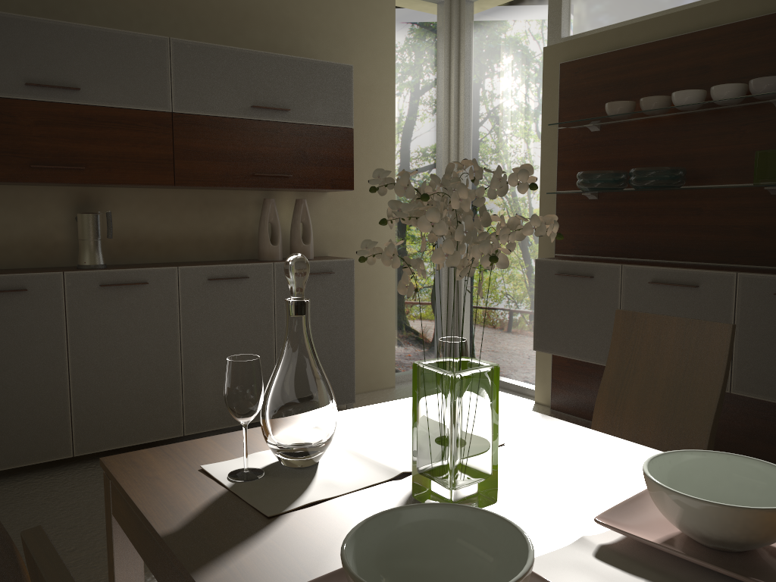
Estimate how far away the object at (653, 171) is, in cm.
358.6
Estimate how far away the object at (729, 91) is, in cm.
327.2
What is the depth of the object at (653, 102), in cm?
360.2
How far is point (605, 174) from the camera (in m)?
3.832
